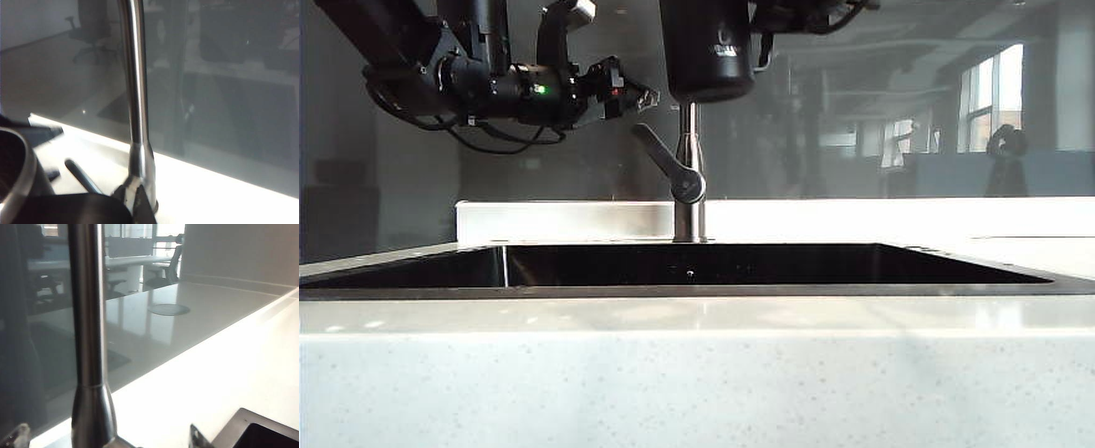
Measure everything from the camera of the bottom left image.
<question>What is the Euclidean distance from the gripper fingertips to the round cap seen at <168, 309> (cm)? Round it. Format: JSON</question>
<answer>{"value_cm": 33}</answer>
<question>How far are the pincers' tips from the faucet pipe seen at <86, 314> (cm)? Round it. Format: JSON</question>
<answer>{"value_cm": 10}</answer>
